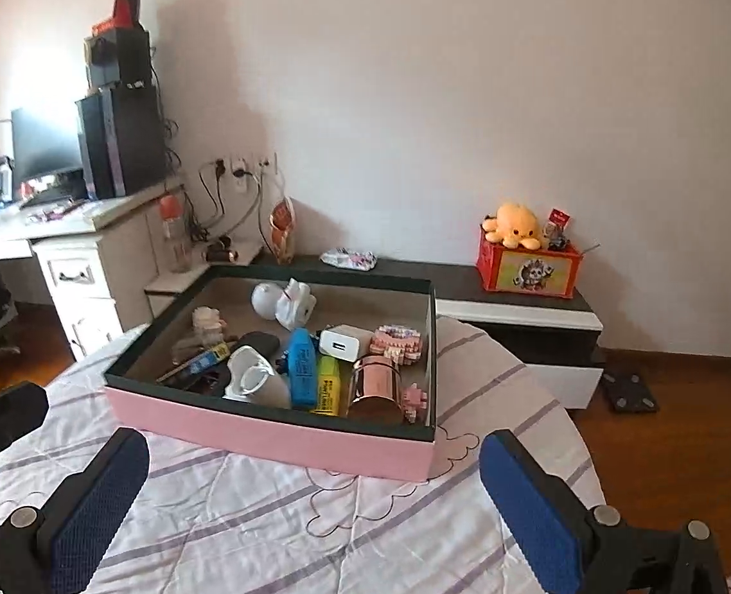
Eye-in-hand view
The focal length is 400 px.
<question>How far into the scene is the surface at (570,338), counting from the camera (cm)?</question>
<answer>~115.4 centimetres</answer>
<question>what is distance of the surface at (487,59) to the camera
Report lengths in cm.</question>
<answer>~111.7 centimetres</answer>
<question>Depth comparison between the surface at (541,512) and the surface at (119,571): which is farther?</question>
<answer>the surface at (119,571)</answer>
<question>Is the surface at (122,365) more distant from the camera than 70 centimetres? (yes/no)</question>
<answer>no</answer>
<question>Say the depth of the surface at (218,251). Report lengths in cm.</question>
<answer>~130.8 centimetres</answer>
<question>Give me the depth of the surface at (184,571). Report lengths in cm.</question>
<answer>~19.5 centimetres</answer>
